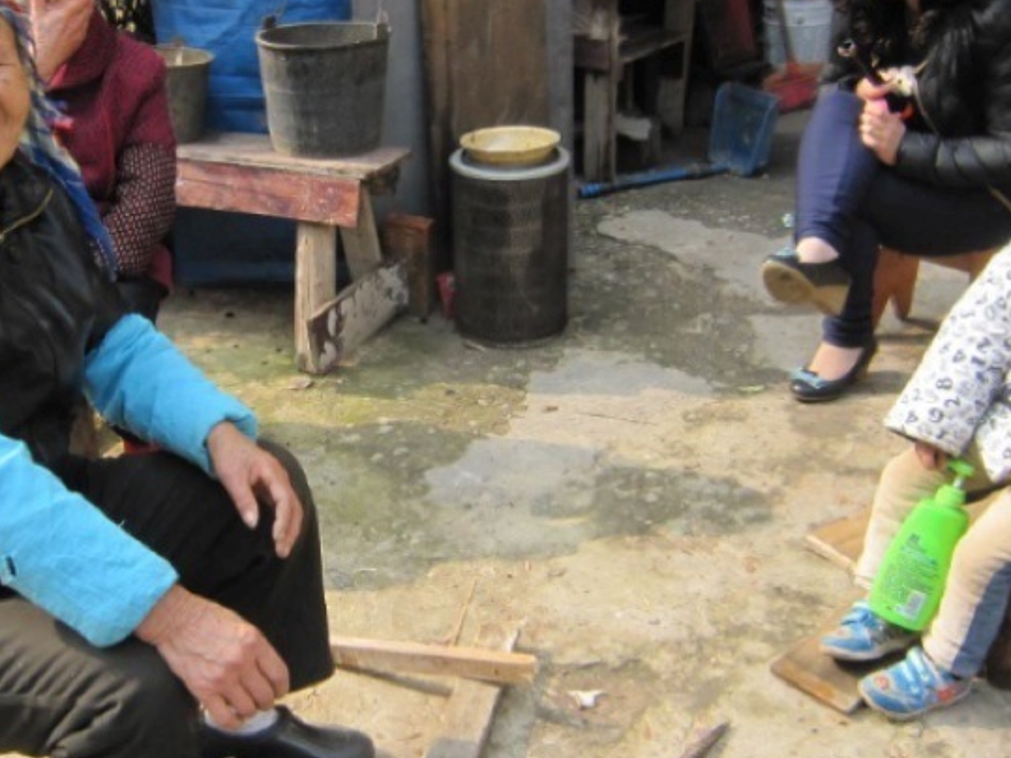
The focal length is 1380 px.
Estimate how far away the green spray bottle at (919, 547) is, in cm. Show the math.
Opposite edges: (961, 459), (892, 625)
Physical size ≈ 39.1 cm
Size in the image = √((961 − 892)² + (625 − 459)²) = 180 px
Depth = focal length × physical size ÷ size in the image = 1380 × 39.1 ÷ 180 = 299.8 cm
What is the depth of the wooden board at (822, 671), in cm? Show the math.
Opposite edges: (787, 648), (860, 710)
Physical size ≈ 21.2 cm
Size in the image = √((860 − 787)² + (710 − 648)²) = 96 px
Depth = focal length × physical size ÷ size in the image = 1380 × 21.2 ÷ 96 = 304.8 cm
